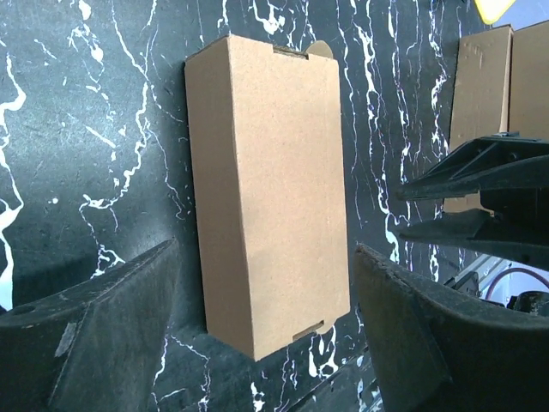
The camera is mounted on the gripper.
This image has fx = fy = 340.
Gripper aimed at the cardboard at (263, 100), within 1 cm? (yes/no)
No.

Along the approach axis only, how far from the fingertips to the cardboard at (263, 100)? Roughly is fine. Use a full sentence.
Along the tool axis, the cardboard at (263, 100) sits beyond the tool tip by 9 cm.

